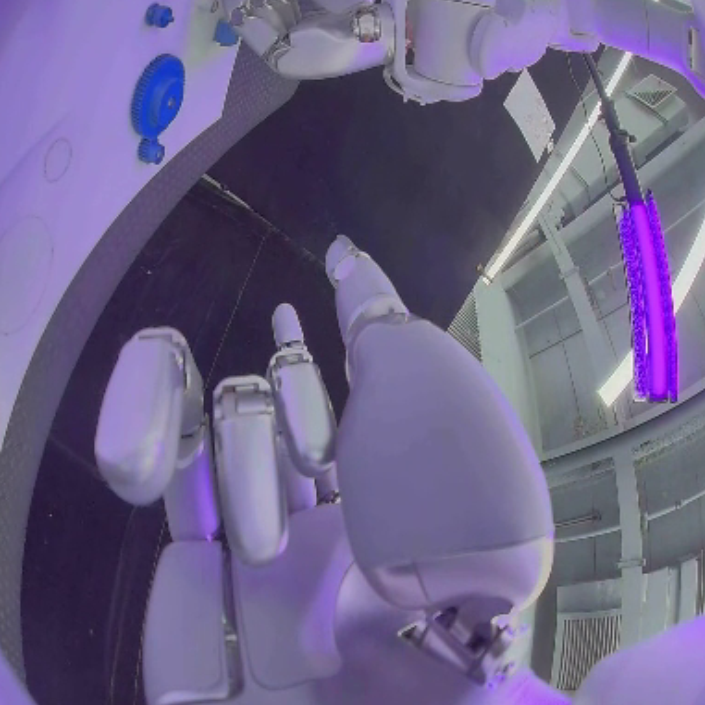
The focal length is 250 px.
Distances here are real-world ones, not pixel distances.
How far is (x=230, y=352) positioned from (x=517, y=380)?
98.85 inches

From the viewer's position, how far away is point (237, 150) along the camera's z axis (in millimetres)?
726

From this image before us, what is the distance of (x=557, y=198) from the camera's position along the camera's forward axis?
232.6cm

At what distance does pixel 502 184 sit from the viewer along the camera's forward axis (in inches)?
36.09

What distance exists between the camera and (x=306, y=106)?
70.4 centimetres

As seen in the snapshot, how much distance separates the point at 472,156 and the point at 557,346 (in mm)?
2396

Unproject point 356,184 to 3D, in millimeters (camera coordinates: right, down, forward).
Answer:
(12, -515, 872)

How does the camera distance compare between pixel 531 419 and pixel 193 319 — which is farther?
pixel 531 419

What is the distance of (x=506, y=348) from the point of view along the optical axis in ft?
7.270

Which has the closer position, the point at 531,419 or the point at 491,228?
the point at 491,228

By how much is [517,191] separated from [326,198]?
0.891 metres

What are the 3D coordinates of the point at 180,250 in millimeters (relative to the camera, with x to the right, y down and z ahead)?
(-540, -254, 653)

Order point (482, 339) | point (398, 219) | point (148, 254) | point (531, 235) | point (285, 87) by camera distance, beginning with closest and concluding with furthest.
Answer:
point (285, 87)
point (148, 254)
point (398, 219)
point (482, 339)
point (531, 235)

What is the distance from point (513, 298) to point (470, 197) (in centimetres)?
227.0

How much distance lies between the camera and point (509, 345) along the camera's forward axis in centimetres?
230.8

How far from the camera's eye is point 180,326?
2.071 feet

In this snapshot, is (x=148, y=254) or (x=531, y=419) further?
(x=531, y=419)

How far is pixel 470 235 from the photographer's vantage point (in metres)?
1.032

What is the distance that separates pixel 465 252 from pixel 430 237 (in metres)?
0.203

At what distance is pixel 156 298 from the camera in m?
0.596

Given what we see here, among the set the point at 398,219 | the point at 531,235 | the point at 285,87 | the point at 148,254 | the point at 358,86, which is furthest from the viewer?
the point at 531,235

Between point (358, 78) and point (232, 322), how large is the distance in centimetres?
80.7

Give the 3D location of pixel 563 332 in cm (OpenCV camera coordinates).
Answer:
(239.4, -18.6, 222.5)
